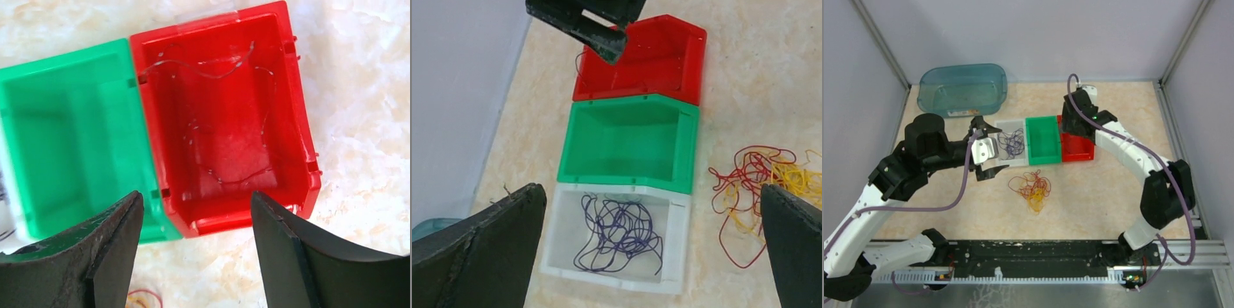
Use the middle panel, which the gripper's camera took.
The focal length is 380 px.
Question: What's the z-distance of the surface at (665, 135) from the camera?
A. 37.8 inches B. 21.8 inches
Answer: B.

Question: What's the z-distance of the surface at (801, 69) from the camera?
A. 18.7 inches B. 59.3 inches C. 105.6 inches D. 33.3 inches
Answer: A.

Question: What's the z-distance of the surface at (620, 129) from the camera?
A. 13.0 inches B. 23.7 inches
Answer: B.

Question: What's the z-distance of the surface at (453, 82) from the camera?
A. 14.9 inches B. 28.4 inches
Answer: B.

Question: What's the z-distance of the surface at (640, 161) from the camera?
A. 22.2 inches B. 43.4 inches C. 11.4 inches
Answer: A.

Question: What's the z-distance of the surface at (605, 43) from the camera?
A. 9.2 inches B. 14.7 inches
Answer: B.

